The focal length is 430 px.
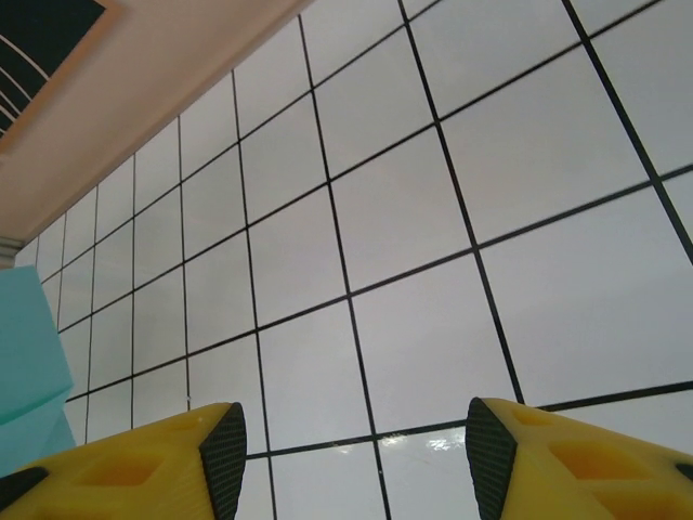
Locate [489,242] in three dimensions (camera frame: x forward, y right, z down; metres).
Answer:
(0.266, 0.090, -0.014)

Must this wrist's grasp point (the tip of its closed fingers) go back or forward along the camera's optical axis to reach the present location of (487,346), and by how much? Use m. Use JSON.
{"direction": "forward", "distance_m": 0.161}

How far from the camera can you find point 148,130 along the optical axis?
0.564 metres

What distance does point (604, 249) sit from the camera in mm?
228

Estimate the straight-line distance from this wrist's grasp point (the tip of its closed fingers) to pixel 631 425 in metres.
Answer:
0.183

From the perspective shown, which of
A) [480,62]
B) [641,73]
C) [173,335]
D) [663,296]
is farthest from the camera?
[173,335]

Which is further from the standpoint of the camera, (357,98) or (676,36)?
(357,98)

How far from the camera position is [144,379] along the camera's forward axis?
0.456 meters

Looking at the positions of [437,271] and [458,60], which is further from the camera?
[458,60]

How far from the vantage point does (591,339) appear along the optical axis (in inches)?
8.80

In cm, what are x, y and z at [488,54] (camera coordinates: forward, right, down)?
(29.2, 9.8, -14.5)

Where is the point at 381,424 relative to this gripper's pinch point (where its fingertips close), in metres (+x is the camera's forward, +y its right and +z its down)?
(0.191, 0.022, 0.072)

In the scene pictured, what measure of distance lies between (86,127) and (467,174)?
536 millimetres

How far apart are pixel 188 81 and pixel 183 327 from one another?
0.300m

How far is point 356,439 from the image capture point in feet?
0.960

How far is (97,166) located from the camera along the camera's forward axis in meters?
0.632

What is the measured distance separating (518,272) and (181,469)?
229 millimetres

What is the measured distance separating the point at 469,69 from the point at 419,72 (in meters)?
0.041

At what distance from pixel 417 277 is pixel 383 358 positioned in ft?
0.195

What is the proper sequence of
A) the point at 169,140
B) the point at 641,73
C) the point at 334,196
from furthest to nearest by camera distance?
the point at 169,140
the point at 334,196
the point at 641,73

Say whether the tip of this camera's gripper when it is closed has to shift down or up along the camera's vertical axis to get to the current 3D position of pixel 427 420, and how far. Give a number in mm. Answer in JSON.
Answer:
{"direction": "down", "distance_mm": 63}

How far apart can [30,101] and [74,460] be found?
621 mm

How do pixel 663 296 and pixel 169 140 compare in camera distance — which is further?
pixel 169 140

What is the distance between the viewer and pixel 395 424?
279 mm

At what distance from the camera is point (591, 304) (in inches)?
8.93

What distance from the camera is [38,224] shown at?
0.749 meters

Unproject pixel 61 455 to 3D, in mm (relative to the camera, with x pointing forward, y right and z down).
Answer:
(68, -46, 31)
